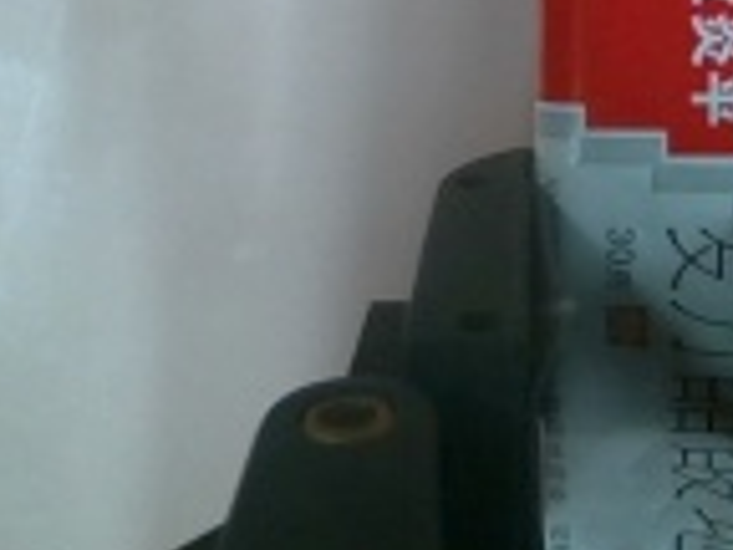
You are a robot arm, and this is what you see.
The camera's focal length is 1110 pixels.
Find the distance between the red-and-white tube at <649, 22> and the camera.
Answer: 90 mm
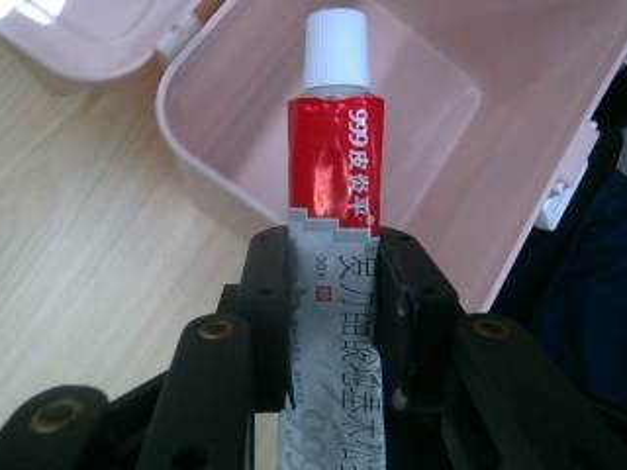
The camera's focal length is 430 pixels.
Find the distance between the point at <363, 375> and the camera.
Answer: 95 mm
